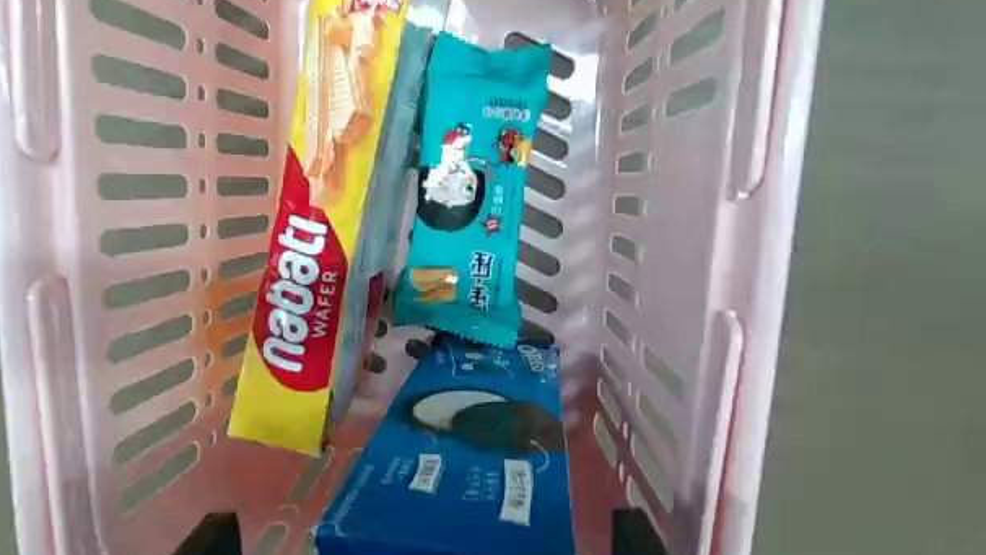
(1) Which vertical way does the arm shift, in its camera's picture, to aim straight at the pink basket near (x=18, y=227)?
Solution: Up
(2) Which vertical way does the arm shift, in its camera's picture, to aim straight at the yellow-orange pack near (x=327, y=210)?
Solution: Up
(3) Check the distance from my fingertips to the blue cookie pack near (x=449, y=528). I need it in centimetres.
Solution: About 1.4 cm
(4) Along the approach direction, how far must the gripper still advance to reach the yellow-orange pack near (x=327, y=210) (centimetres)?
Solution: About 6.0 cm
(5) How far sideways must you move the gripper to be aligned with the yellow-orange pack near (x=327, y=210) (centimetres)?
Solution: 3.7 cm left
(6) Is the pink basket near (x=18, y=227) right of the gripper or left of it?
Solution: Left
